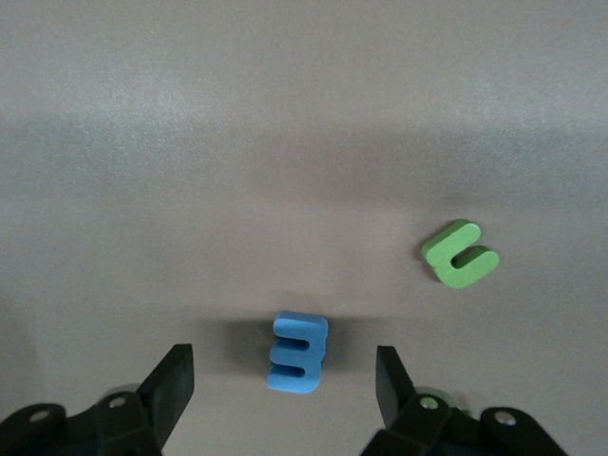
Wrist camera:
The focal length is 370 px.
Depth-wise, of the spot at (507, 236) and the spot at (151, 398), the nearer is the spot at (151, 398).
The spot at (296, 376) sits 16.6 cm from the camera.
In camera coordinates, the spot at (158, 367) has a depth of 13.2 cm.
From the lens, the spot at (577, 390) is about 16.9 cm away.
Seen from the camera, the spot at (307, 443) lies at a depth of 18.2 cm.
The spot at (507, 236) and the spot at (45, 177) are 19.8 cm apart.
